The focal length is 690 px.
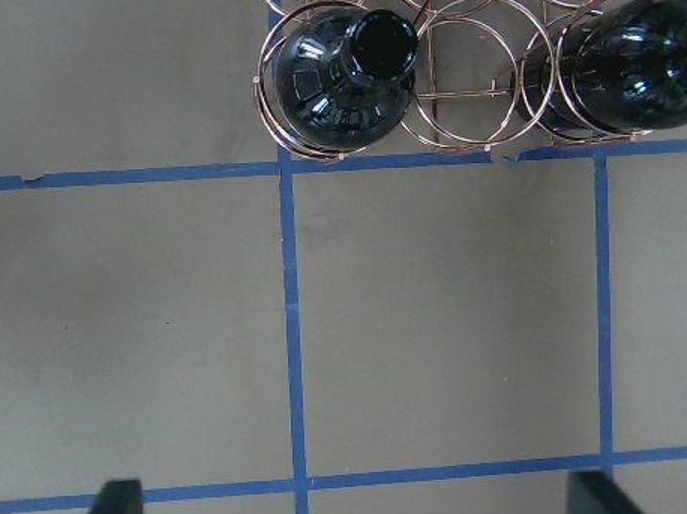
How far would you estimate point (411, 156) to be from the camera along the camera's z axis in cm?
51.9

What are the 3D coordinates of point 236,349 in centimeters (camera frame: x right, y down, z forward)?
(-8.0, 7.0, 51.8)

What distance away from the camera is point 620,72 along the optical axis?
0.37m

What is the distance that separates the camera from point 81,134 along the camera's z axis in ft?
1.60

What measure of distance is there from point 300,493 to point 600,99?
1.156ft

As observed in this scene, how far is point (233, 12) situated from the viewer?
49.3cm

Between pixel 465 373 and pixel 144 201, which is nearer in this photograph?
pixel 144 201

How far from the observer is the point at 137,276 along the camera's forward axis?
0.50m

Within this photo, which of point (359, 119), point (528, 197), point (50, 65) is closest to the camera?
point (359, 119)

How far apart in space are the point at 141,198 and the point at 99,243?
45mm

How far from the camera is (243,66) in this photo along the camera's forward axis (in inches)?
19.59

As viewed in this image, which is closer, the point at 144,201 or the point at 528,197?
the point at 144,201

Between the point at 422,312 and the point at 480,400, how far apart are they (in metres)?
0.08

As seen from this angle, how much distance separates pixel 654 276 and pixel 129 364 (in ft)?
1.33

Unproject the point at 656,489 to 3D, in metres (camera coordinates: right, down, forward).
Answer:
(0.247, 0.184, 0.570)

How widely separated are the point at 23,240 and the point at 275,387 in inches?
8.44

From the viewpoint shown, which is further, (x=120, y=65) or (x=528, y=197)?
(x=528, y=197)

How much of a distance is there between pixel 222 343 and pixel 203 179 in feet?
0.41

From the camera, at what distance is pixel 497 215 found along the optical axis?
0.53m

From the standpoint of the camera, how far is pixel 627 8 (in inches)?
14.91

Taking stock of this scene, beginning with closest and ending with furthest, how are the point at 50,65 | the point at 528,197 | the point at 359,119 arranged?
the point at 359,119 → the point at 50,65 → the point at 528,197

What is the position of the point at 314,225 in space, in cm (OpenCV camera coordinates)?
(-2.2, -2.4, 51.6)

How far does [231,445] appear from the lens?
52.5 cm
